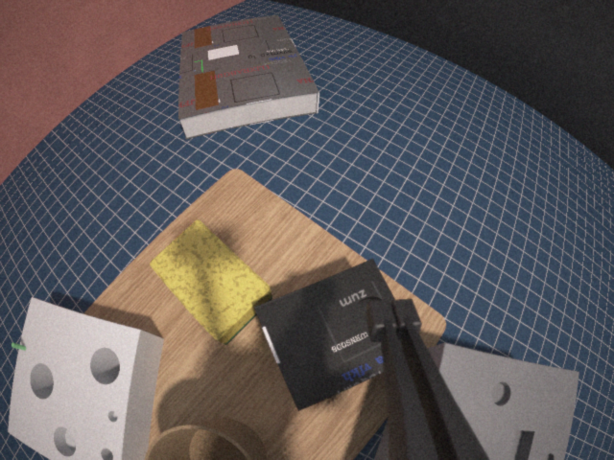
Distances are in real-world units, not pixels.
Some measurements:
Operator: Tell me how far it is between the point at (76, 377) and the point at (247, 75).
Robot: 0.379 meters.
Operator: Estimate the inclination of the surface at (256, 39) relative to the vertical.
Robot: 90°.
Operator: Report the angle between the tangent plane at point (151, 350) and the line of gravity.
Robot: 0°.
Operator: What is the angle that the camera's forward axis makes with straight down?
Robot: 28°.
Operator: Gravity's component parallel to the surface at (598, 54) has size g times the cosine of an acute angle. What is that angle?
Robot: 0°.
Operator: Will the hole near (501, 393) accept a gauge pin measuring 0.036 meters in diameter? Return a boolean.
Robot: False
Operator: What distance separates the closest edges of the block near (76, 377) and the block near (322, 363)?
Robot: 0.090 meters.
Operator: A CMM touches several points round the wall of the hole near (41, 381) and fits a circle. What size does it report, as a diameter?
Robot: 0.031 meters.
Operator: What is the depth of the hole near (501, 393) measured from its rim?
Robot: 0.007 meters.
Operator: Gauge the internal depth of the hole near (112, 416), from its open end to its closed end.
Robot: 0.008 meters.
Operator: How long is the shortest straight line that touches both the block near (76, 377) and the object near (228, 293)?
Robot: 0.037 meters.
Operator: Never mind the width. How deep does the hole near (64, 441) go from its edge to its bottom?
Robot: 0.016 meters.
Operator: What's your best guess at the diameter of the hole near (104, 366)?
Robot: 0.029 meters.
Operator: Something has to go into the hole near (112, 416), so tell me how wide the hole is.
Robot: 0.009 meters.
